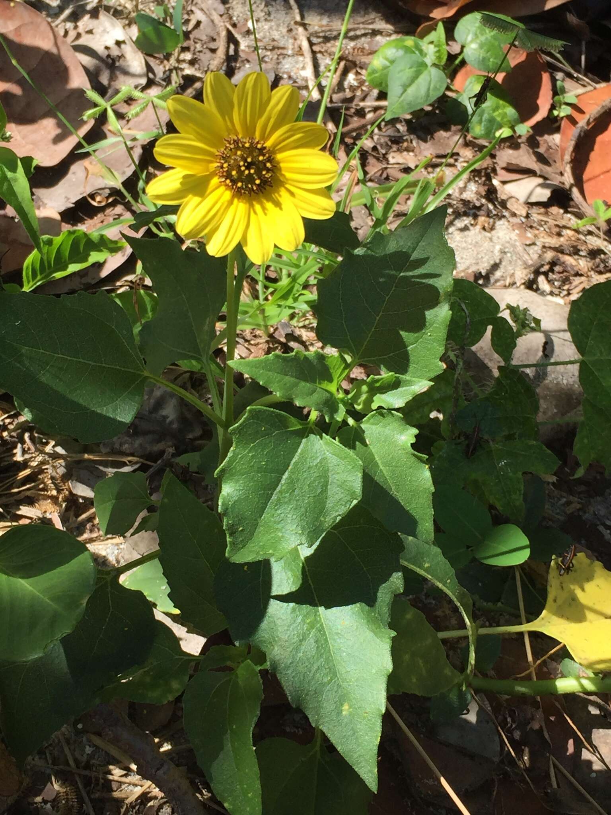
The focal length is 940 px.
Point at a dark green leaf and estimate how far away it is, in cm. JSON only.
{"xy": [329, 624], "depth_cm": 32.7}
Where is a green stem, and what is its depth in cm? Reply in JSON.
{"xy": [230, 357], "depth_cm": 35.3}
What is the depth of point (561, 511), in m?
0.462
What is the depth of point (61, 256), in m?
0.445
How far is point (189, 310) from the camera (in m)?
0.362
